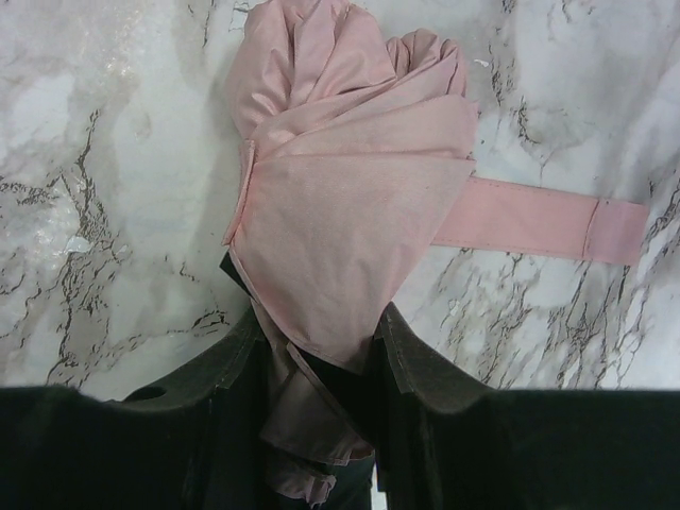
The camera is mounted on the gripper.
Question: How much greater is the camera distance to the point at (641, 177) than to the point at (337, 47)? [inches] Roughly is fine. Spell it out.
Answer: Four inches

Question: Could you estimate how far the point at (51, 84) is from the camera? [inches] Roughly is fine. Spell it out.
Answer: Five inches

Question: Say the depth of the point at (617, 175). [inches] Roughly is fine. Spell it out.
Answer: Eight inches

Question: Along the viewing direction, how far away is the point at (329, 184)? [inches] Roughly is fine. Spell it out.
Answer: Four inches

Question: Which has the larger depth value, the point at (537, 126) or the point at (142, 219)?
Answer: The point at (537, 126)

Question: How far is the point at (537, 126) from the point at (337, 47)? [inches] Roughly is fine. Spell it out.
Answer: Four inches

